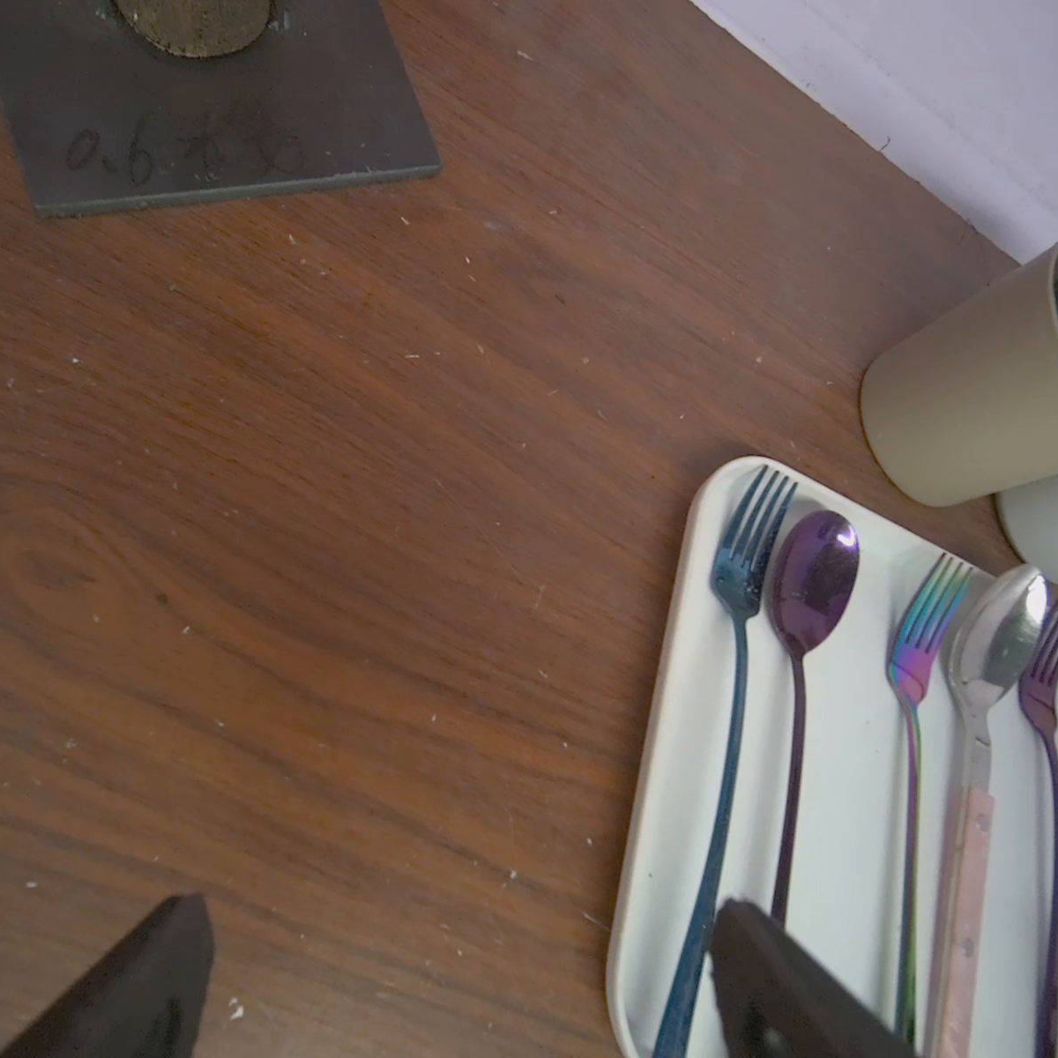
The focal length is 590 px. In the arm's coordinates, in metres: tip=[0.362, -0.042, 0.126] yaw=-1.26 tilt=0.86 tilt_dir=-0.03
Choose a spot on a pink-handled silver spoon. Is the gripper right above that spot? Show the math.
Pink-handled silver spoon: pixel (994, 642)
Going straight down, the gripper lands at: (332, 837)
Error right in the image ≈ 0.288 m
Error up in the image ≈ 0.071 m
Image right, in the arm's axes = (cos(yaw), sin(yaw)) = (cos(-1.26), sin(-1.26)) = (0.306, -0.952)
Image up, in the arm's axes = (-sin(yaw), cos(yaw)) = (0.952, 0.306)
Move = error right · image right + error up · image up = 0.288 · (0.306, -0.952) + 0.071 · (0.952, 0.306) = (0.156, -0.252) m
Target = tip + move = (0.362, -0.042) + (0.156, -0.252) = (0.518, -0.294) m
Length of the move = √(0.156² + (-0.252)²) = 0.296 m
Lined up (within 0.02 m)? 0.296 ≥ 0.02, so no
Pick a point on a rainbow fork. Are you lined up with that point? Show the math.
Rainbow fork: pixel (918, 659)
Going straight down, the gripper lands at: (332, 837)
Error right in the image ≈ 0.262 m
Error up in the image ≈ 0.065 m
Image right, in the arm's axes = (cos(yaw), sin(yaw)) = (cos(-1.26), sin(-1.26)) = (0.306, -0.952)
Image up, in the arm's axes = (-sin(yaw), cos(yaw)) = (0.952, 0.306)
Move = error right · image right + error up · image up = 0.262 · (0.306, -0.952) + 0.065 · (0.952, 0.306) = (0.142, -0.230) m
Target = tip + move = (0.362, -0.042) + (0.142, -0.230) = (0.504, -0.272) m
Length of the move = √(0.142² + (-0.230)²) = 0.270 m
Lined up (within 0.02 m)? 0.270 ≥ 0.02, so no
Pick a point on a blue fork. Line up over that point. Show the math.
Blue fork: pixel (739, 694)
Going straight down, the gripper lands at: (332, 837)
Error right in the image ≈ 0.155 m
Error up in the image ≈ 0.046 m
Image right, in the arm's axes = (cos(yaw), sin(yaw)) = (cos(-1.26), sin(-1.26)) = (0.306, -0.952)
Image up, in the arm's axes = (-sin(yaw), cos(yaw)) = (0.952, 0.306)
Move = error right · image right + error up · image up = 0.155 · (0.306, -0.952) + 0.046 · (0.952, 0.306) = (0.091, -0.133) m
Target = tip + move = (0.362, -0.042) + (0.091, -0.133) = (0.453, -0.175) m
Length of the move = √(0.091² + (-0.133)²) = 0.161 m
Lined up before the move (within 0.02 m)? 0.161 ≥ 0.02, so no
